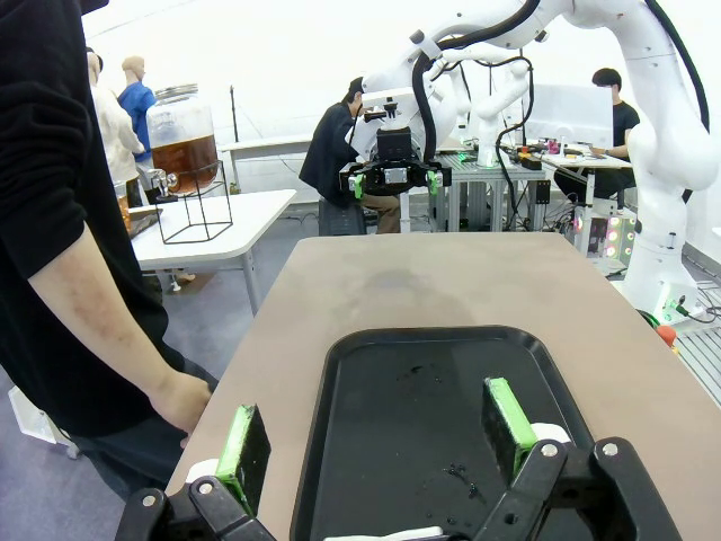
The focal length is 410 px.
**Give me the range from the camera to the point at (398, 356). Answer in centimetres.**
49.0 cm

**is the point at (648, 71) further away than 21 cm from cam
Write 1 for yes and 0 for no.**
1

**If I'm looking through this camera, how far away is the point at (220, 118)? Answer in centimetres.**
370.7 cm

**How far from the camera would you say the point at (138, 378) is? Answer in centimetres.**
37.5 cm

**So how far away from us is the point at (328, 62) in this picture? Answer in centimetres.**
340.1 cm

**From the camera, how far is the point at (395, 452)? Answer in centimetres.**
35.9 cm

